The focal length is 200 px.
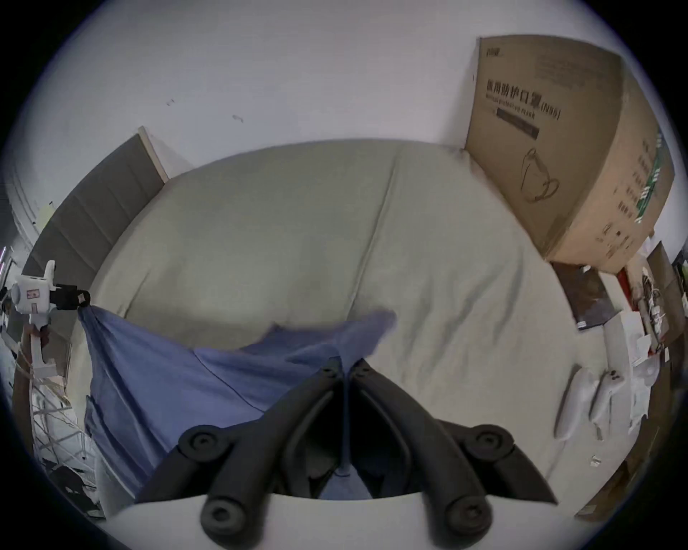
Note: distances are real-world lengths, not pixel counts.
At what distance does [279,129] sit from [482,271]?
840 mm

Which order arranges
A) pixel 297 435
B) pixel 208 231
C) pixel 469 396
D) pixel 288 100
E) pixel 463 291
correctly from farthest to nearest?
pixel 288 100, pixel 208 231, pixel 463 291, pixel 469 396, pixel 297 435

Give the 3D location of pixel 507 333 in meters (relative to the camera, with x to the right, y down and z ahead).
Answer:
(0.242, 0.085, 0.230)

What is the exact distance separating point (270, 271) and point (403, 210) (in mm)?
279

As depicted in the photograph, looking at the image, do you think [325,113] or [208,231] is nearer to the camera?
[208,231]

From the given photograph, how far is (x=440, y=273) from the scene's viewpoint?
29.7 cm

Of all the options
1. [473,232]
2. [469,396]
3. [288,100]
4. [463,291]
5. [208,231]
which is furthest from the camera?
[288,100]

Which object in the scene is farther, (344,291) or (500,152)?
(500,152)

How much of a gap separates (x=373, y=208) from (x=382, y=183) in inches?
4.15

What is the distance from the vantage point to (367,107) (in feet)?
1.886

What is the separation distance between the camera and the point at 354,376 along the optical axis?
84 mm

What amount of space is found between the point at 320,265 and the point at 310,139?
64.6cm

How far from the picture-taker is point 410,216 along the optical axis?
0.375m

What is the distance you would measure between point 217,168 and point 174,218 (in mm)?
322

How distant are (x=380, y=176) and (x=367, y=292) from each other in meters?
0.336

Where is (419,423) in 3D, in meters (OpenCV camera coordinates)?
(0.025, 0.048, 0.052)

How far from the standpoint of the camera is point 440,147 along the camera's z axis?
612mm

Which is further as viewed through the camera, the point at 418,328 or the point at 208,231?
the point at 208,231

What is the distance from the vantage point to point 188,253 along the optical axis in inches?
14.77

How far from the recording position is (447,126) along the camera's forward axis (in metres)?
0.585

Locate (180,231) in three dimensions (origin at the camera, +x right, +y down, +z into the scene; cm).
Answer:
(-45.0, -12.2, 43.3)

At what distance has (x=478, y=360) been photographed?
0.708 feet

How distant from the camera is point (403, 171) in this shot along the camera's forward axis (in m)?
0.486
